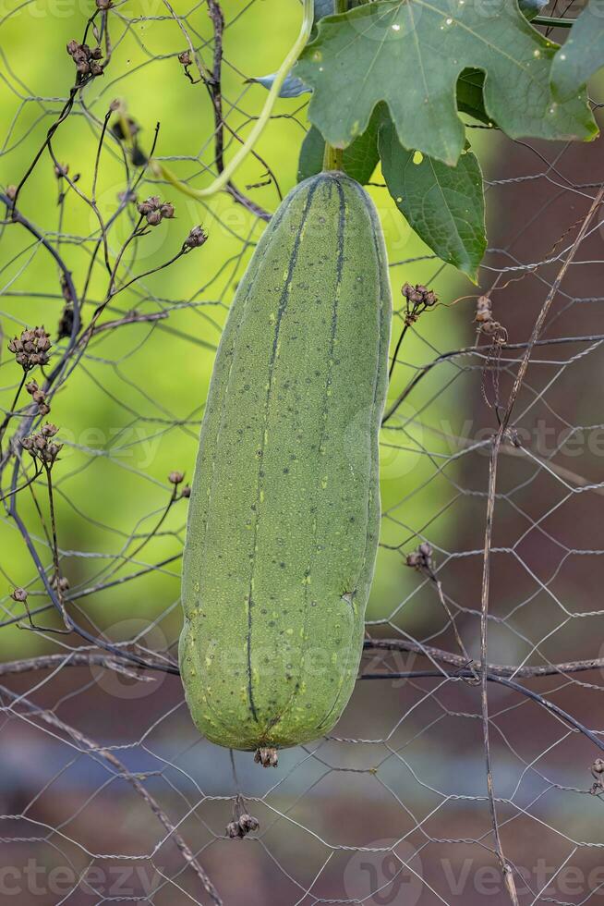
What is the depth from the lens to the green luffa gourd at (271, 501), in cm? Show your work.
Opposite edges: (336, 171), (260, 759)
True span parallel to the image plane ≈ 28.1 cm
Span in the image = √((336 − 260)² + (759 − 171)²) = 593 px
Focal length ≈ 3230 px
Distance = focal length × true span / span in the image = 3230 × 28.1 / 593 = 153.1 cm
